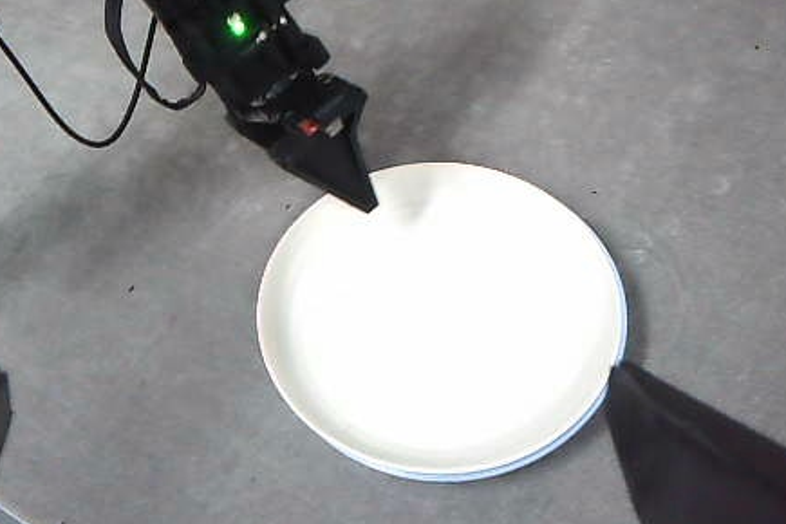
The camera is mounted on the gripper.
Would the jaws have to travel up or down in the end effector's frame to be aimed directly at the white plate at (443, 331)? down
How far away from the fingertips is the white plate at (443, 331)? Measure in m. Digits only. 0.371
